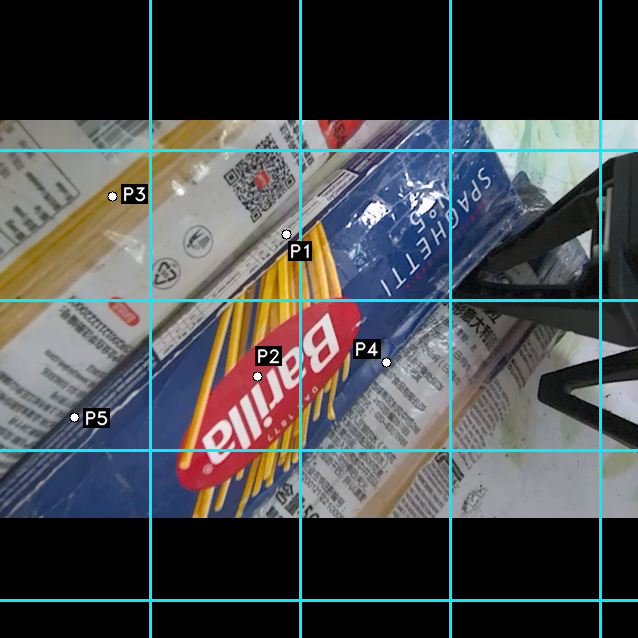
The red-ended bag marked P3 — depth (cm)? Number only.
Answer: 14.0
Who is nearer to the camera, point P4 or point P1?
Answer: point P1
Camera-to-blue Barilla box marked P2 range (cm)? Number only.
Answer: 16.5
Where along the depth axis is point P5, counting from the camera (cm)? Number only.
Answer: 16.1
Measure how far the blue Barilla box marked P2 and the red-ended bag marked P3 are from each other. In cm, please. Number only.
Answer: 7.4
